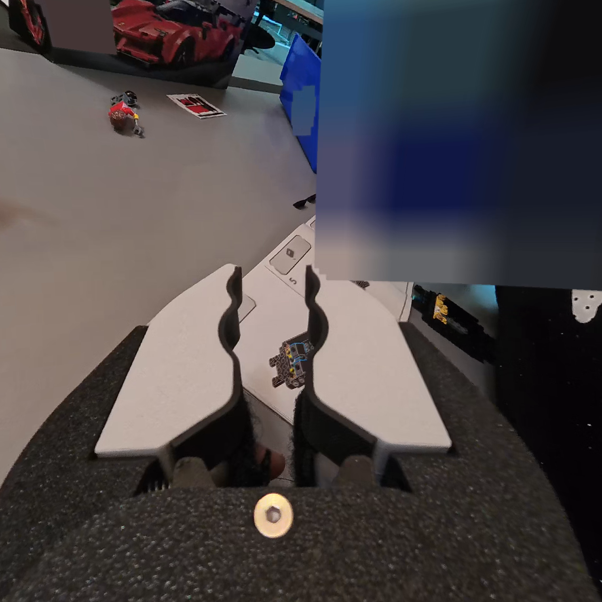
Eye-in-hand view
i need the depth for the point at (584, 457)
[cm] 22.7 centimetres.
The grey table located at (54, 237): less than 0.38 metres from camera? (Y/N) Y.
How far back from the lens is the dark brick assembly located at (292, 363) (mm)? 205 millimetres.
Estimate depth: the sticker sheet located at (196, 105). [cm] 40.8 centimetres.
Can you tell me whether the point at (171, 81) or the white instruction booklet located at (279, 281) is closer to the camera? The white instruction booklet located at (279, 281).
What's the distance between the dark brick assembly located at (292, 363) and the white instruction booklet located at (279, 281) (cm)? 7.2 centimetres.
